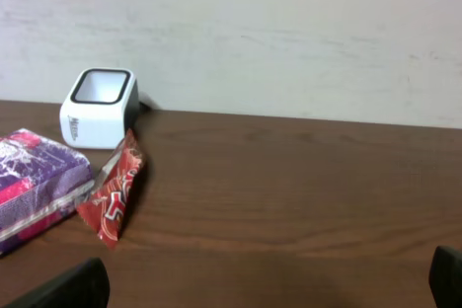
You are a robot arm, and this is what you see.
Would shifting the gripper to the right, as the camera sees it, shrink its sideways misalignment with the purple packet seen at (x=20, y=177)? Answer: No.
To have a horizontal scan of the image reach the snack packet seen at (x=101, y=210) before the purple packet seen at (x=20, y=177), should it begin at the left or right edge? Answer: Right.
To get the snack packet seen at (x=101, y=210) out of the picture by the shortest sideways route, do I slide it left or right? Answer: Left.
